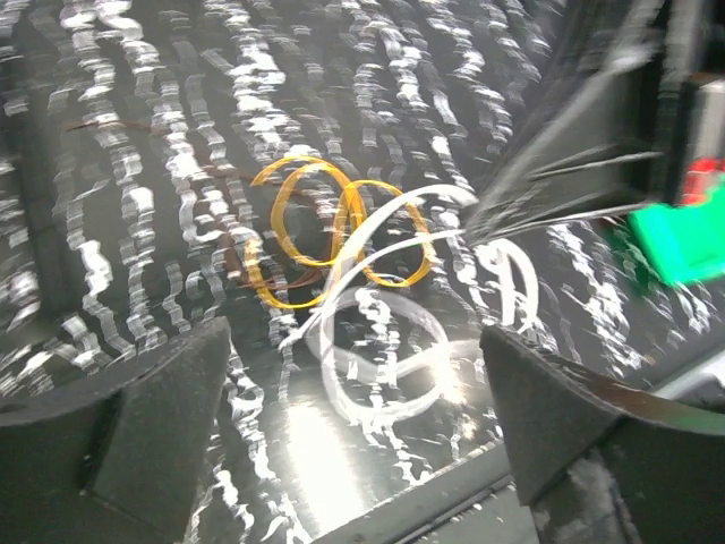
<question>Tell me which of pixel column 436, row 193 and pixel column 514, row 52 is more distant from the lens.</question>
<answer>pixel column 514, row 52</answer>
<question>camera to pixel column 162, row 229 distance pls
In metres, please. No need to be exact.</question>
<answer>0.44</answer>
<question>Distance of pixel column 176, row 425 from camera < 0.2 m? Answer yes or no.</question>
<answer>Yes</answer>
<question>From the viewpoint of this shot, is pixel column 514, row 88 under 0.3 m away? Answer yes or no.</question>
<answer>No</answer>
<question>depth from camera for pixel column 338, row 100
In metres, please. No need to be exact.</question>
<answer>0.56</answer>
<question>how far away is pixel column 415, row 354 from the camera in this shot
In metres, please. No need to be exact.</question>
<answer>0.47</answer>
<question>What is the Euclidean distance between pixel column 514, row 52 and pixel column 176, row 425 (metres)? No need to be exact.</question>
<answer>0.77</answer>
